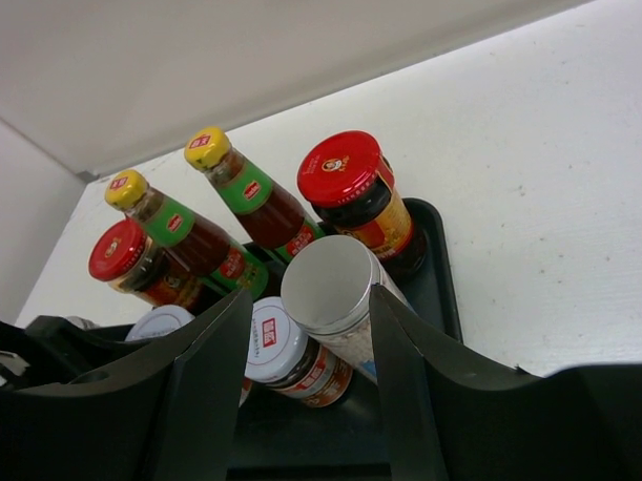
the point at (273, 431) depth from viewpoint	36 centimeters
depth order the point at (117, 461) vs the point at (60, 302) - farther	the point at (60, 302)
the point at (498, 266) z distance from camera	34 centimeters
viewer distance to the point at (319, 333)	22 centimeters
